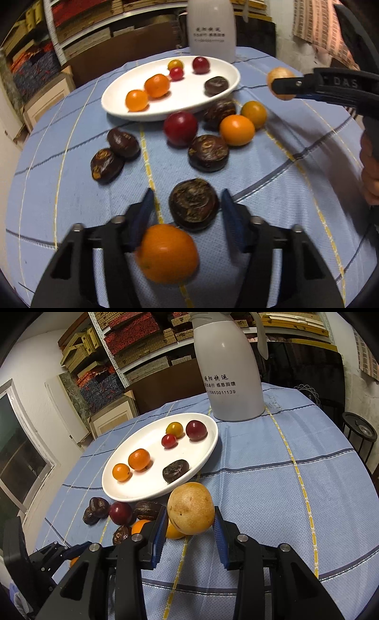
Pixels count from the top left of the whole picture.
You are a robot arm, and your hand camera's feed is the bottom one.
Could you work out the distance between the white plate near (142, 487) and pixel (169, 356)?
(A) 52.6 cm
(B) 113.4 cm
B
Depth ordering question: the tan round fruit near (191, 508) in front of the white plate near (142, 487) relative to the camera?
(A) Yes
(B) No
A
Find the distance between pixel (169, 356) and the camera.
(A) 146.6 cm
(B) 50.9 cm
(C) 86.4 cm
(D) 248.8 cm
C
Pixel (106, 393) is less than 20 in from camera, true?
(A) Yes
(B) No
B
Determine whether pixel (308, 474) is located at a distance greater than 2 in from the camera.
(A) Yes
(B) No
A
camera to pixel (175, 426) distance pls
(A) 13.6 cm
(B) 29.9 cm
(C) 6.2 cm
B
